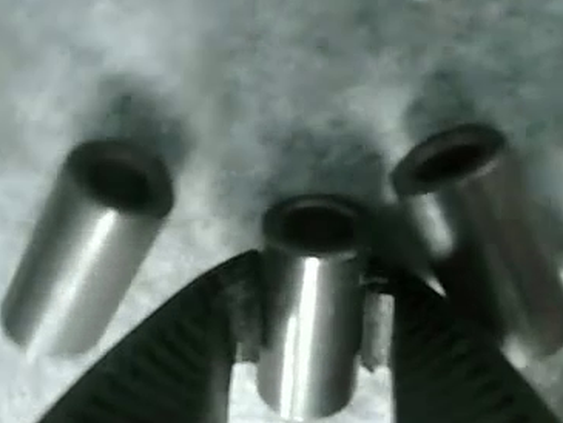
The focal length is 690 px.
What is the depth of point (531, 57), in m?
0.100
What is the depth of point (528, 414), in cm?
8.5
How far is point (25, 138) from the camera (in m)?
0.111
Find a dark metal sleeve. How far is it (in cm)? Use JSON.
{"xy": [110, 199], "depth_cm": 10.3}
